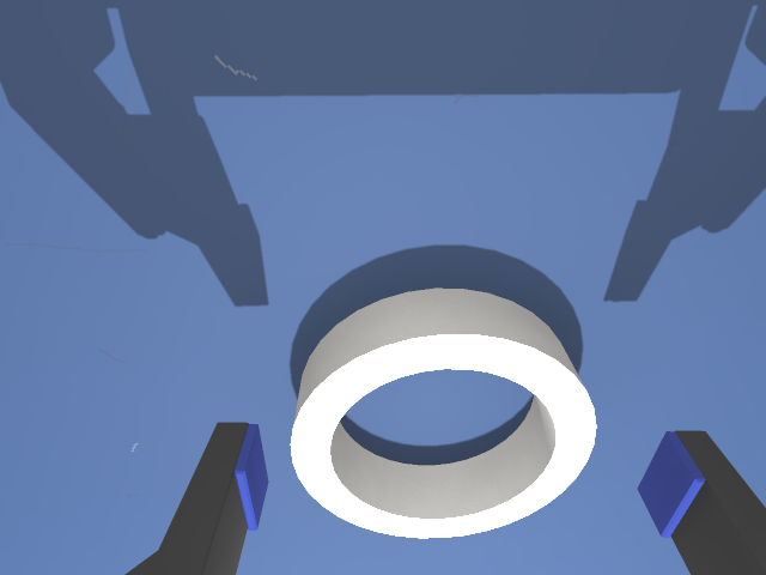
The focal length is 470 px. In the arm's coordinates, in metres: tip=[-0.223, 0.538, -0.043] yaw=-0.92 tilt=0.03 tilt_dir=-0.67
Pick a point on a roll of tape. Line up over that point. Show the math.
Roll of tape: pixel (427, 345)
Going straight down, the gripper lands at: (436, 344)
Gap right in the image ≈ -0.007 m
Gap up in the image ≈ 0.019 m
Image right, in the arm's axes = (cos(yaw), sin(yaw)) = (cos(-0.92), sin(-0.92)) = (0.606, -0.796)
Image up, in the arm's axes = (-sin(yaw), cos(yaw)) = (0.796, 0.606)
Move = gap right × image right + gap up × image up = -0.007 × (0.606, -0.796) + 0.019 × (0.796, 0.606) = (0.011, 0.017) m
Target = tip + move = (-0.223, 0.538) + (0.011, 0.017) = (-0.212, 0.555) m
Distance to move = √(0.011² + 0.017²) = 0.02025 m
Lined up already (within 0.02 m)? 0.02025 ≥ 0.02, so no
